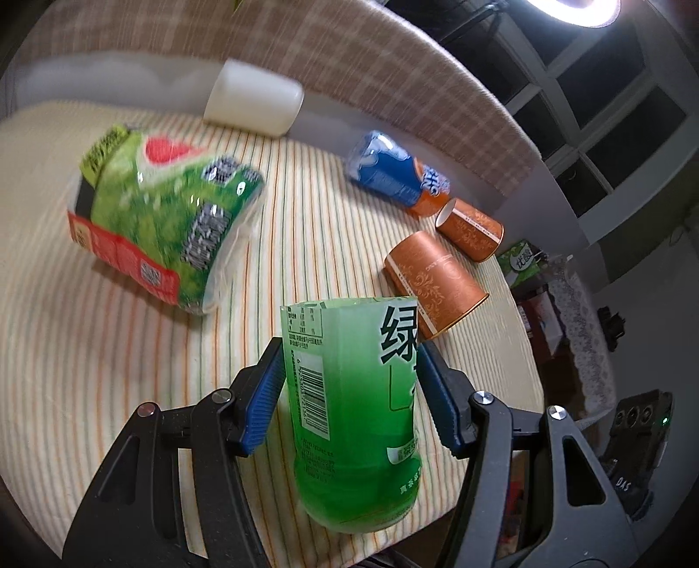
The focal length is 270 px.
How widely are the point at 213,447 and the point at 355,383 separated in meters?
0.05

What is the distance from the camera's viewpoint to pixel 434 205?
0.32m

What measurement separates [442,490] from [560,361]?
3.455 ft

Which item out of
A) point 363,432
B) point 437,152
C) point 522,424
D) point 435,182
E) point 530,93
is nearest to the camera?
point 522,424

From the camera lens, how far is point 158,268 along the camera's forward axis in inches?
3.65

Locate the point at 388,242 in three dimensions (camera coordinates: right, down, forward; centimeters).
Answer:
(4.2, -3.6, 28.8)

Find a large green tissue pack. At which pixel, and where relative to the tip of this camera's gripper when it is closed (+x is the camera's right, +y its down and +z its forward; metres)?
(162, 227), offset (-0.075, -0.054, -0.043)

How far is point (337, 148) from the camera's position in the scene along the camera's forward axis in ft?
1.15

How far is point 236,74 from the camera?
0.19m

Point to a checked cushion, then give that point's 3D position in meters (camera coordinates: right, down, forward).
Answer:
(393,57), at (0.052, -0.256, 0.235)

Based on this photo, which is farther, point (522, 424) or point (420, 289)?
point (420, 289)

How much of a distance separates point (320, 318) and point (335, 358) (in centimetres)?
1.4

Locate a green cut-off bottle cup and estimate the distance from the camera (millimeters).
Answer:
[354, 415], 87 millimeters

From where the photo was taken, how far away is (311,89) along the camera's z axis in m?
0.26

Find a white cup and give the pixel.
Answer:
(254,98)

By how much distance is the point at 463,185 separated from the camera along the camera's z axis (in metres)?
0.46

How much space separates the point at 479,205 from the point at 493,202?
0.04 m

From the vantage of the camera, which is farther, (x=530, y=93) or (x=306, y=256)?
(x=530, y=93)

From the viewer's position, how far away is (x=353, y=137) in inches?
13.32

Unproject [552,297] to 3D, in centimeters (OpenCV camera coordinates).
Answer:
(85.9, 9.3, 89.4)

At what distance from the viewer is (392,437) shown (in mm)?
90
